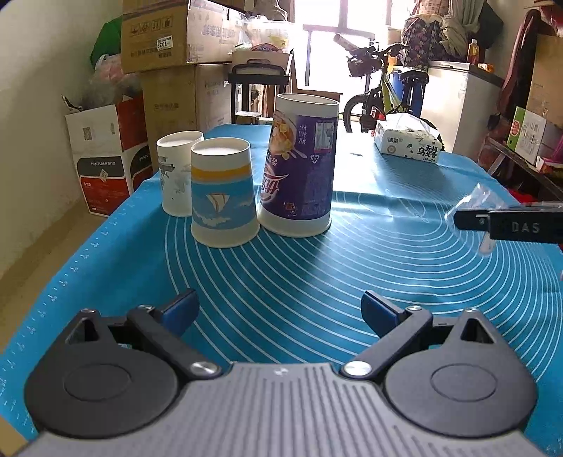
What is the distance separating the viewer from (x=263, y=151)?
17.11 inches

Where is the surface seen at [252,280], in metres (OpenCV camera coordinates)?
(-0.024, 0.038, 0.199)

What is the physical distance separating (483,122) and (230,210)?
1.514 m

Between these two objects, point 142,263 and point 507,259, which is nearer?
point 142,263

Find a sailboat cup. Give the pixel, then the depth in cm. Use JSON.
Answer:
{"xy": [223, 192], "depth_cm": 20.5}

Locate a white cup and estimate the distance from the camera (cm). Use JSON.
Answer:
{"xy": [176, 172], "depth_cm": 23.9}

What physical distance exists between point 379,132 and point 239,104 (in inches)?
30.24

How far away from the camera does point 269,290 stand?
0.192 metres

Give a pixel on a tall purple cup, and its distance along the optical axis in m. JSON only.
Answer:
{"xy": [299, 165], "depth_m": 0.212}

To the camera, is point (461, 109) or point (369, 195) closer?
point (369, 195)

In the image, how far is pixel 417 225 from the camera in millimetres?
273

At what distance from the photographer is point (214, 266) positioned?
0.209m

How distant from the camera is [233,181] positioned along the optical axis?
0.204 metres

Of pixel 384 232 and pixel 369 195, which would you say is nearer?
pixel 384 232

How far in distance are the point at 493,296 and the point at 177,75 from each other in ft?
2.962

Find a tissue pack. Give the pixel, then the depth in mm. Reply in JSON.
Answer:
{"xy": [408, 139], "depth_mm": 443}

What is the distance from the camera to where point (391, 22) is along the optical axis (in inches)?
79.58

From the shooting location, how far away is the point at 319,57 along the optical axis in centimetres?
243.7

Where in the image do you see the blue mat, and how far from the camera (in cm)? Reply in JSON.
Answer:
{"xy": [317, 267], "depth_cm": 21.5}

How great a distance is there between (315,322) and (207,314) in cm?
7.4

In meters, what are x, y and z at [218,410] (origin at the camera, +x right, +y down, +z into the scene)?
(-0.013, 0.037, 0.044)

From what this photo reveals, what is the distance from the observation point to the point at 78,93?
0.718 m
